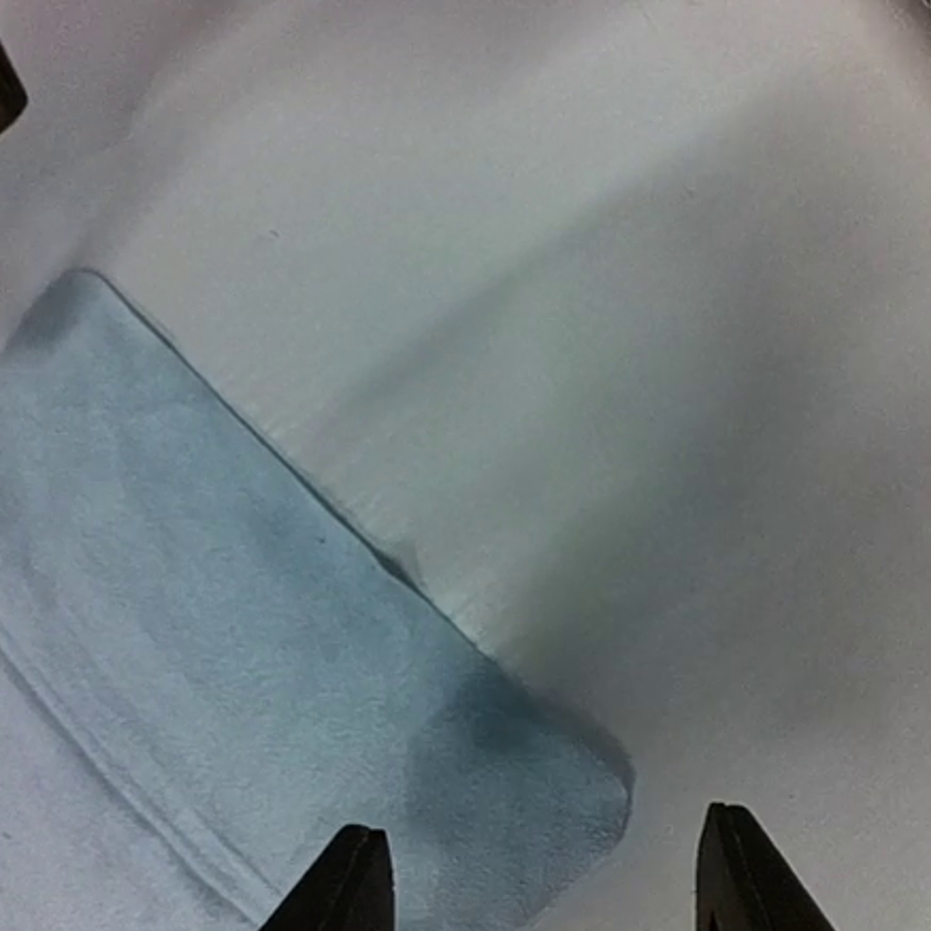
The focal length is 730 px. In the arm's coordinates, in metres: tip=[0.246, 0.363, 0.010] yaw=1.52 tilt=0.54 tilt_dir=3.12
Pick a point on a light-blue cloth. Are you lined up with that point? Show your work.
Light-blue cloth: pixel (145, 676)
Where the gripper would land: (527, 821)
Error right in the image ≈ -0.065 m
Error up in the image ≈ 0.022 m
Image right, in the arm's axes = (cos(yaw), sin(yaw)) = (cos(1.52), sin(1.52)) = (0.051, 0.999)
Image up, in the arm's axes = (-sin(yaw), cos(yaw)) = (-0.999, 0.051)
Move = error right × image right + error up × image up = -0.065 × (0.051, 0.999) + 0.022 × (-0.999, 0.051) = (-0.025, -0.064) m
Goal = tip + move = (0.246, 0.363) + (-0.025, -0.064) = (0.221, 0.299) m
Distance to move = √((-0.025)² + (-0.064)²) = 0.069 m
Lined up (within 0.02 m)? 0.069 ≥ 0.02, so no
